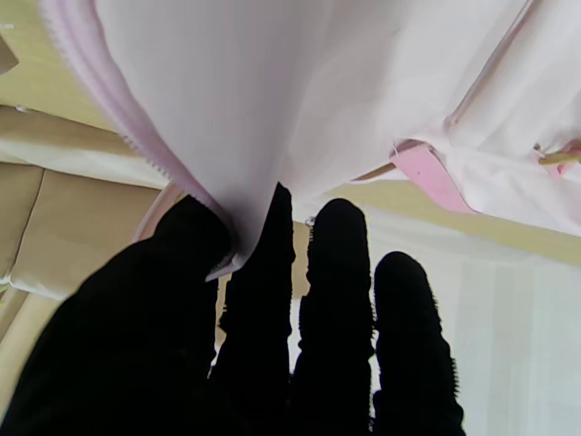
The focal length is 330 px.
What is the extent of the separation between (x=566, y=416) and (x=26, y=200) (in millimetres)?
858

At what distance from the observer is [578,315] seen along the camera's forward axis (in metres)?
0.480

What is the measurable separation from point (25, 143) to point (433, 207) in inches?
28.73

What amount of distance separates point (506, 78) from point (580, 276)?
44.2cm

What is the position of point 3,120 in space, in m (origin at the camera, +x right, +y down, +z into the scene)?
(-0.616, -0.211, 0.642)

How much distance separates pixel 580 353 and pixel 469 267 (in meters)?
0.166

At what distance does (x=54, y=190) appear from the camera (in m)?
0.541

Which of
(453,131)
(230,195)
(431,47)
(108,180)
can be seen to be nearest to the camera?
(230,195)

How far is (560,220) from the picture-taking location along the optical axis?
27.8 cm

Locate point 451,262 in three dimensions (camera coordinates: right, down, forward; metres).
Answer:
(0.224, 0.063, 0.494)

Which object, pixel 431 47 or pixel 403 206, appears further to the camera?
pixel 403 206

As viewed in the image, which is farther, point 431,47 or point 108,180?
point 108,180

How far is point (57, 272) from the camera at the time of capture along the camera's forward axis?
0.474 meters

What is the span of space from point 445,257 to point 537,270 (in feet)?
0.403

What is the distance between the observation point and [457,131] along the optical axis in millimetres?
241

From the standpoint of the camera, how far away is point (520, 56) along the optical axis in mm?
184

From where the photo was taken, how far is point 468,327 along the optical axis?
462mm

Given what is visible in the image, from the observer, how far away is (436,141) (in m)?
0.256

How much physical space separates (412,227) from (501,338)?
0.585 feet

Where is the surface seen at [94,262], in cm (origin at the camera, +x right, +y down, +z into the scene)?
(-30.5, 6.9, 48.1)

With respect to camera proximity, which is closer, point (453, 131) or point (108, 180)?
point (453, 131)

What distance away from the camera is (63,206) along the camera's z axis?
1.728ft

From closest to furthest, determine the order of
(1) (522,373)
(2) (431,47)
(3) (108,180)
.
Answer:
(2) (431,47)
(1) (522,373)
(3) (108,180)
